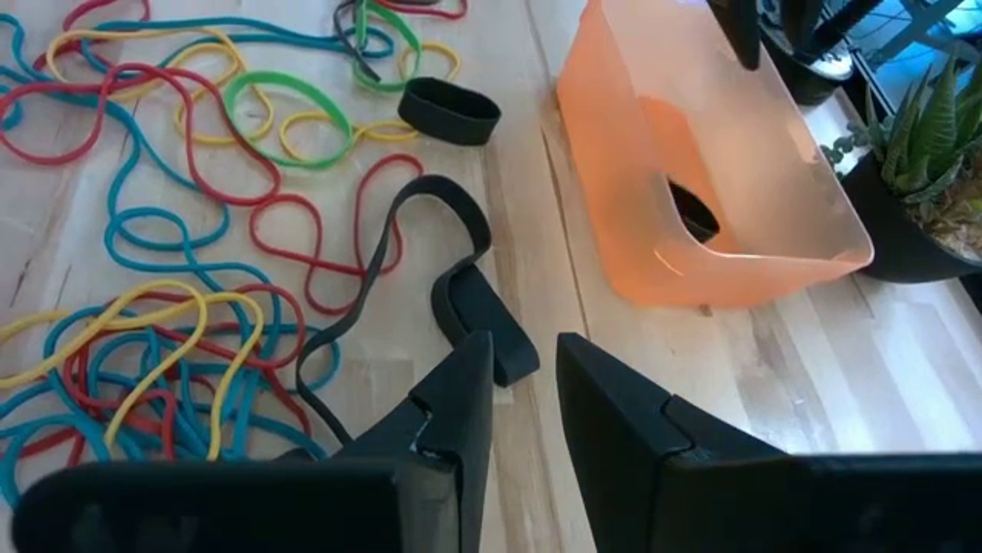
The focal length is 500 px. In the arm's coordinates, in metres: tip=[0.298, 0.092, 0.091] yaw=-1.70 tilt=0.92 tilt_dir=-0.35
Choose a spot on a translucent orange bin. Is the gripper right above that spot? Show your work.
Translucent orange bin: at (672, 115)
Where the gripper would land: (439, 450)
Offset right in the image ~ 0.161 m
Offset up in the image ~ 0.245 m
Image right, in the arm's axes = (cos(yaw), sin(yaw)) = (cos(-1.70), sin(-1.70)) = (-0.129, -0.992)
Image up, in the arm's axes = (-sin(yaw), cos(yaw)) = (0.992, -0.129)
Move = offset right * image right + offset up * image up = 0.161 * (-0.129, -0.992) + 0.245 * (0.992, -0.129) = (0.222, -0.191) m
Target = tip + move = (0.298, 0.092) + (0.222, -0.191) = (0.520, -0.099) m
Distance to move = sqrt(0.222**2 + (-0.191)**2) = 0.293 m
Lined up (within 0.02 m)? 0.293 >= 0.02, so no
